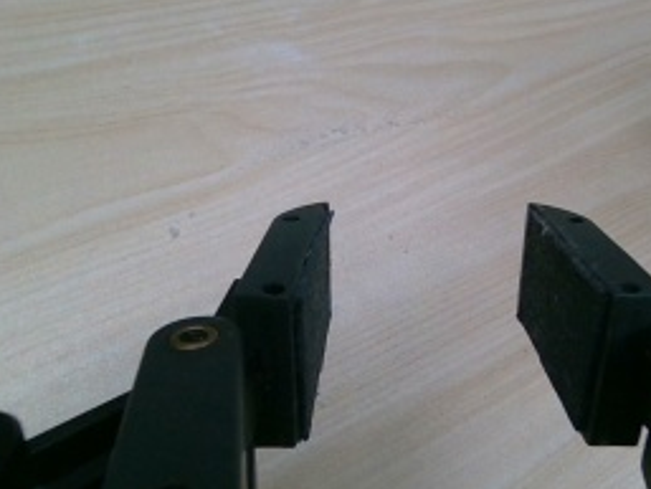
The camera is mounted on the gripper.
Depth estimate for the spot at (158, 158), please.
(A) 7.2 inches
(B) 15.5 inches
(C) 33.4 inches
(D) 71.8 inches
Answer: A
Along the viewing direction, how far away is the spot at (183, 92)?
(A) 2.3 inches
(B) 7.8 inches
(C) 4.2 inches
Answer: B
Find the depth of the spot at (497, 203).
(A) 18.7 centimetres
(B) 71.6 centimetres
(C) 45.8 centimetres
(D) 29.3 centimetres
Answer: A
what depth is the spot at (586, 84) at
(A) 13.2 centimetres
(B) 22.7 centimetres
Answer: B
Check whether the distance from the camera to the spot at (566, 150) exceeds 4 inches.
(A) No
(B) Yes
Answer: B
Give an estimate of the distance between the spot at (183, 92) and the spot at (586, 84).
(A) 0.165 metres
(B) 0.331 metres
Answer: A
